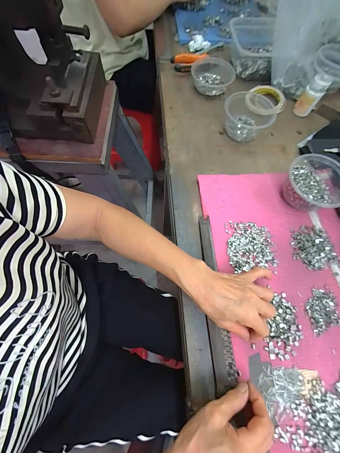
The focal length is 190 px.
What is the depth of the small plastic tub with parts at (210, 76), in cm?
53.5
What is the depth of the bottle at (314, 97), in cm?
48.7
